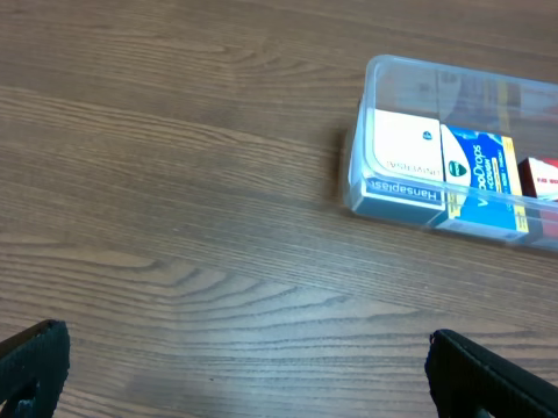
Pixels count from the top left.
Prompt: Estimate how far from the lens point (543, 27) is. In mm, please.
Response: ~571 mm

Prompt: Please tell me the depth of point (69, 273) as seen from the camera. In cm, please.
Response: ~32.8 cm

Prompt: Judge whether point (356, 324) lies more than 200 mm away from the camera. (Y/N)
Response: Y

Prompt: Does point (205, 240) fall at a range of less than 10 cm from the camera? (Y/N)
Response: N

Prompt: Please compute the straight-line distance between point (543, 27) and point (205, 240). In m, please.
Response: ~0.574 m

